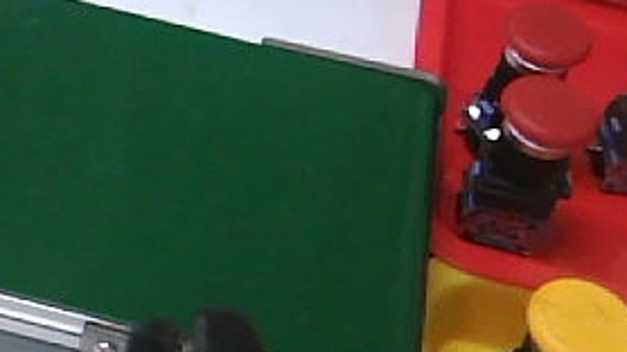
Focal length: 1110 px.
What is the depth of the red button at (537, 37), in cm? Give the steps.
Real size ≈ 3.6 cm
Endpoints: (506, 37), (592, 37)
Apparent size = 592 - 506 = 86 px
Depth = focal length · real size / apparent size = 1110 · 3.6 / 86 = 46.5 cm
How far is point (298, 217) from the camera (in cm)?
40.0
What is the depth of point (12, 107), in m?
0.420
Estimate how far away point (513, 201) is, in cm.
46.3
